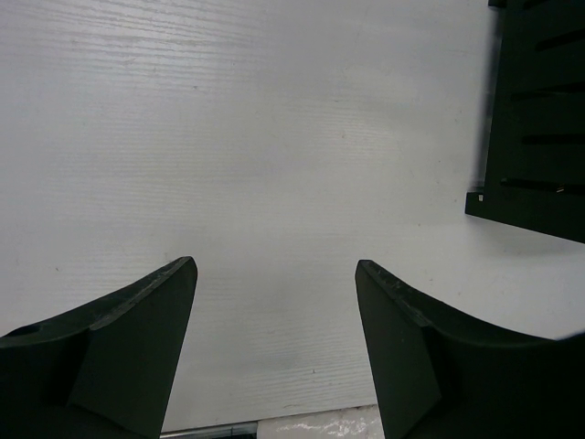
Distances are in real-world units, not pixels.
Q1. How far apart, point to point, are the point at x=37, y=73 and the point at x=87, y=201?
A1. approximately 8.3 centimeters

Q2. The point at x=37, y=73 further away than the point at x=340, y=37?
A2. no

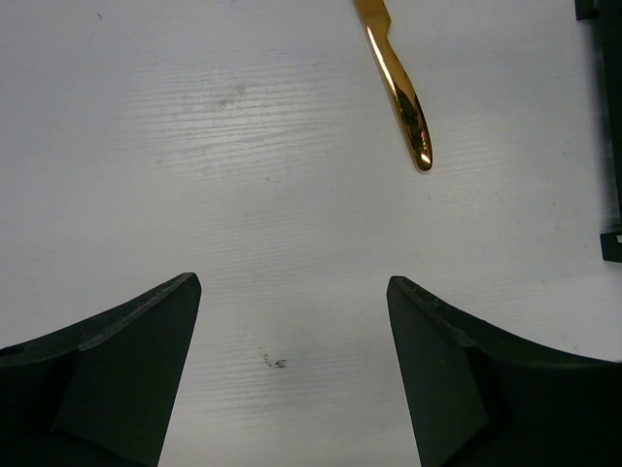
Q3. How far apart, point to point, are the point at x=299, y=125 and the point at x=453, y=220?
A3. approximately 12.4 centimeters

